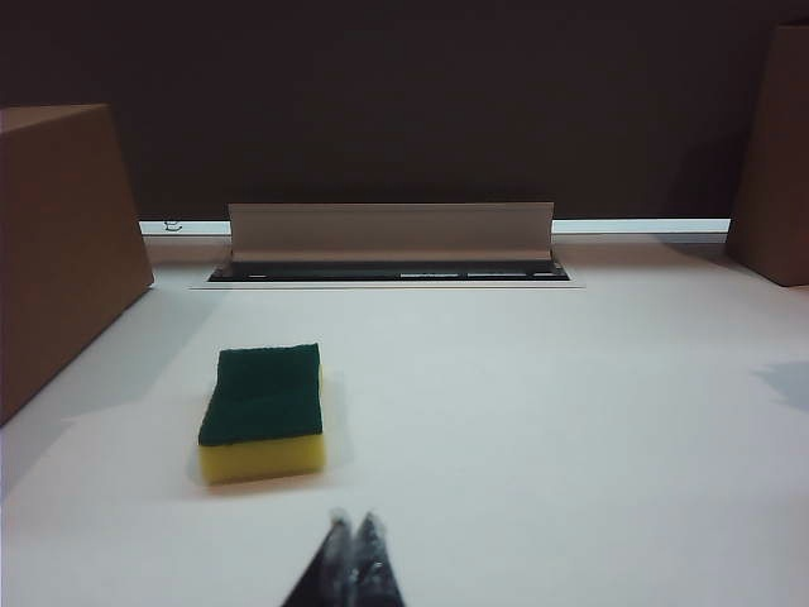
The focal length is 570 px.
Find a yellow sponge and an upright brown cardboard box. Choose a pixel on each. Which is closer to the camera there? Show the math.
Yellow sponge: pixel (264, 411), depth ≈ 34.7 cm
Upright brown cardboard box: pixel (63, 242), depth ≈ 44.0 cm
Comparison: 34.7 < 44.0
Closer: yellow sponge
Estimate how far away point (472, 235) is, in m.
0.666
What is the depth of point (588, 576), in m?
0.277
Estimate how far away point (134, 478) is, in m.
0.337
